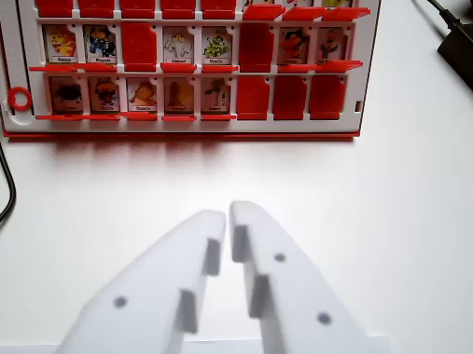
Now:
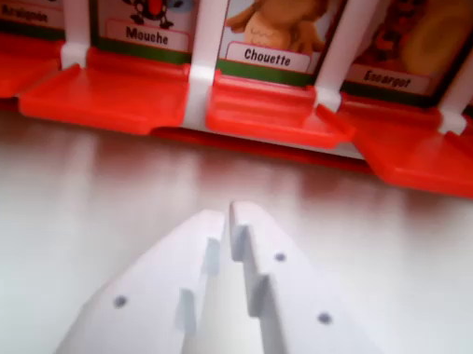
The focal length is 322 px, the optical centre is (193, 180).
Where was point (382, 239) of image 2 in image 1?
[195, 157]
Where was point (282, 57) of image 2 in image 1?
[146, 107]
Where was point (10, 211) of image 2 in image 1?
[66, 169]
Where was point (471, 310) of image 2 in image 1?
[229, 173]
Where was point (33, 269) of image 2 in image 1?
[76, 184]
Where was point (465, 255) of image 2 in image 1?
[224, 157]
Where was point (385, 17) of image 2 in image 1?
[169, 92]
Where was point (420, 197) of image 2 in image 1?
[206, 144]
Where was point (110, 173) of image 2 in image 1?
[99, 153]
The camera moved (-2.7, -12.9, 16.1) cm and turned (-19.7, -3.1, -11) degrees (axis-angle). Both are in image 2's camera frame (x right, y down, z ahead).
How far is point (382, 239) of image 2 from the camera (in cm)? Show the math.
In image 1: (195, 157)
Lens distortion: small
With the camera's turn undone = (195, 157) rotated by (19.7, 3.1, 11) degrees = (230, 41)
Parallax in y = 41 - 239 = -198 px
Pixels from centre = 41 - 180 = -139 px
Depth = (focal length * move down - pixels from centre * move ahead) / parallax = (322 * (-12.9) - (-139) * 16.1) / (-198) = (-4153.8 - (-2237.9)) / (-198) = -1915.9 / (-198) = 9.7 cm
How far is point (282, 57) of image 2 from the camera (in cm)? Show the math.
In image 1: (146, 107)
Lens distortion: small
With the camera's turn undone = (146, 107) rotated by (19.7, 3.1, 11) degrees = (186, -31)
Parallax in x = 186 - 282 = -96 px
Pixels from centre = 186 - 193 = -7 px
Depth = (focal length * move right - pixels from centre * move ahead) / parallax = (322 * (-2.7) - (-7) * 16.1) / (-96) = (-869.4 - (-112.7)) / (-96) = -756.7 / (-96) = 7.9 cm
